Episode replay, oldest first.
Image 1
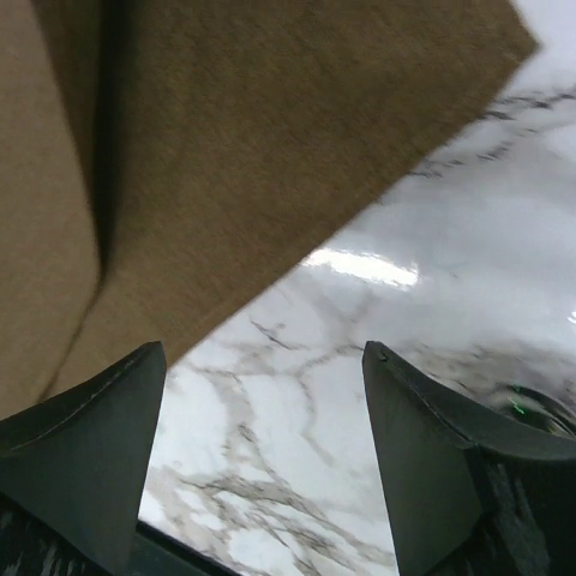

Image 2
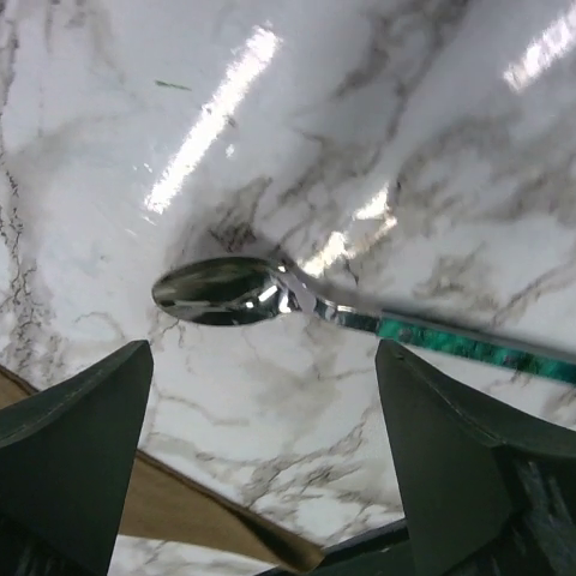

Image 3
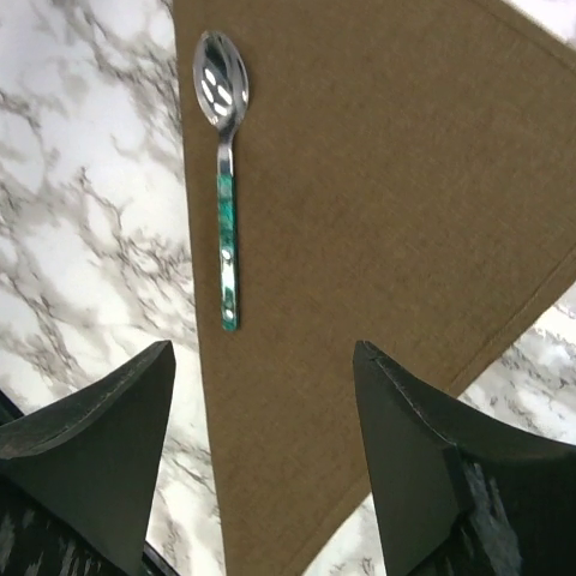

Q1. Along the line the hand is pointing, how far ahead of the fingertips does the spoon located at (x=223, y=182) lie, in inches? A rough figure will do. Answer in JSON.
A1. {"answer_in": 8}

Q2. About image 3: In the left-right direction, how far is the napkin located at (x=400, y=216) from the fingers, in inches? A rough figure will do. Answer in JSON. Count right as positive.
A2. {"right_in": 3}

